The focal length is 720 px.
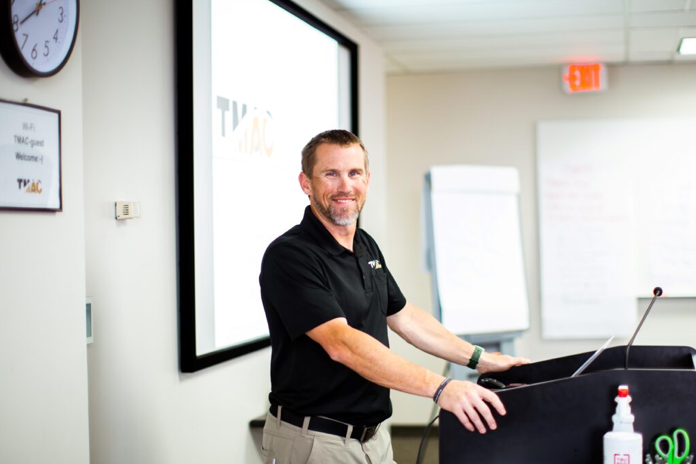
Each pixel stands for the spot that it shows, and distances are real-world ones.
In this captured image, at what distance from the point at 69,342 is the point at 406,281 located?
3657 millimetres

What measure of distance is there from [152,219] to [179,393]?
56cm

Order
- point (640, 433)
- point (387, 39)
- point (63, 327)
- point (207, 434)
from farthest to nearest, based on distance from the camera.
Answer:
point (387, 39), point (207, 434), point (63, 327), point (640, 433)

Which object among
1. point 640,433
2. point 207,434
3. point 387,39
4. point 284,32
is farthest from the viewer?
point 387,39

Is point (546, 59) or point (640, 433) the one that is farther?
point (546, 59)

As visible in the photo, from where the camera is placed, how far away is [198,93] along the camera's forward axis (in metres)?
2.28

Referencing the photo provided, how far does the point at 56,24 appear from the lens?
1533 mm

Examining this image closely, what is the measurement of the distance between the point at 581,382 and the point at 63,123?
116cm

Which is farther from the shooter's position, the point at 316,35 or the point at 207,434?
the point at 316,35

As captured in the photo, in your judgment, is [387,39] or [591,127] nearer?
[387,39]

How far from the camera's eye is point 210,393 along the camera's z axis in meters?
2.43

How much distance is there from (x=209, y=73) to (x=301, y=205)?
907 mm

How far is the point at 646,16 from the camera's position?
11.8 ft

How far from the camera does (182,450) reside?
7.37 ft

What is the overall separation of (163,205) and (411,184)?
10.2 ft

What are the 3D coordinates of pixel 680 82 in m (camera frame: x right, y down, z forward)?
(2.23, -1.00, 4.82)

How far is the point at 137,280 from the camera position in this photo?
2.02 m

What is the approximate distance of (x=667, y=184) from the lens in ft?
15.8

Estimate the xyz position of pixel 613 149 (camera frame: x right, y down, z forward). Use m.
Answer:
(1.80, -0.56, 4.87)

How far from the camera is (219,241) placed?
2454mm

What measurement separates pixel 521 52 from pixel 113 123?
124 inches

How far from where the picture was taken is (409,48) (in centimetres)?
429

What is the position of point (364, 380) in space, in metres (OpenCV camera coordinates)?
(0.04, 0.36, 1.76)
